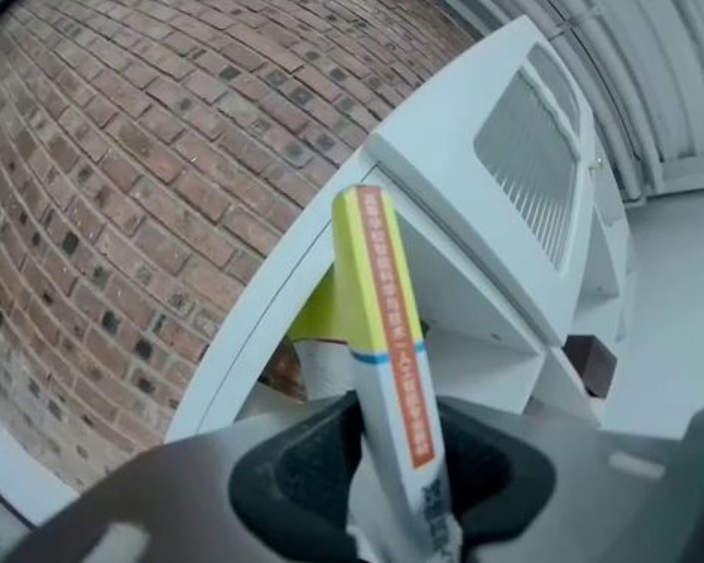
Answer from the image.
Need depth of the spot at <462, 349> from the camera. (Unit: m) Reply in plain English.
The camera is separated from the spot at <462, 349> by 0.321 m.

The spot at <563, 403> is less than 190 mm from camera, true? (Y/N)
N

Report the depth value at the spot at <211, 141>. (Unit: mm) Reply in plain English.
The spot at <211, 141> sits 376 mm from the camera.

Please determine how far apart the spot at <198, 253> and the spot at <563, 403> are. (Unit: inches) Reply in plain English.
A straight line from the spot at <198, 253> to the spot at <563, 403> would be 37.1 in long.

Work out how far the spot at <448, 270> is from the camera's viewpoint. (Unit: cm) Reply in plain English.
The spot at <448, 270> is at a depth of 17.7 cm.

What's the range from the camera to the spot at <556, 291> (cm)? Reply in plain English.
The camera sees the spot at <556, 291> at a depth of 18.9 cm.

